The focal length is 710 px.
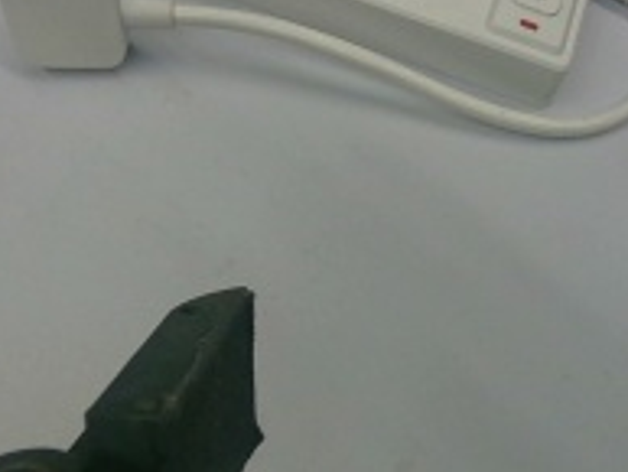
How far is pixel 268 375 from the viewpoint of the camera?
0.226 m

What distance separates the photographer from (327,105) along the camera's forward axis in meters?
0.262

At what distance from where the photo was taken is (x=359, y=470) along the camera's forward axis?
0.216 metres

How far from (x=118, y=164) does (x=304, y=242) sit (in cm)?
6.9

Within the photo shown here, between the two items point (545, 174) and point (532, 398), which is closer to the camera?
point (532, 398)

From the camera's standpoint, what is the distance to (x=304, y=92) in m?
0.263

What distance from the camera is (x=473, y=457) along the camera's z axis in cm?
21.8

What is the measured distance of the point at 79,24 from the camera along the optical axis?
0.247 metres

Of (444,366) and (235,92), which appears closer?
(444,366)

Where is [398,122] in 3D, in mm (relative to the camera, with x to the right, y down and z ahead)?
(32, -41, 260)

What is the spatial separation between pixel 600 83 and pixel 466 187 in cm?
7.3

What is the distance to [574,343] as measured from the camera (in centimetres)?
23.2

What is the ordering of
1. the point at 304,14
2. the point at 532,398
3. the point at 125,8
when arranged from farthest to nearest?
the point at 304,14 → the point at 125,8 → the point at 532,398

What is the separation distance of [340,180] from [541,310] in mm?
83

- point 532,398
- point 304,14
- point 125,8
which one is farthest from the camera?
point 304,14

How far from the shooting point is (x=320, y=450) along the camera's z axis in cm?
21.8

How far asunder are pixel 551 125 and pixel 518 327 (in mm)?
76

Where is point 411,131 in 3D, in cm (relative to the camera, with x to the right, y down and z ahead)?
(3.6, -3.8, 25.9)

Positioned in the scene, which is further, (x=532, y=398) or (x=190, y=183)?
(x=190, y=183)

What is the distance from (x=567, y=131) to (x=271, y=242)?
0.116 meters

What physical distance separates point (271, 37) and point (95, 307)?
10.8 centimetres

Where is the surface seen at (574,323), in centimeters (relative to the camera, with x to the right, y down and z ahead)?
(9.0, 3.0, 23.5)

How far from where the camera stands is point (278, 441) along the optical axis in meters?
0.219
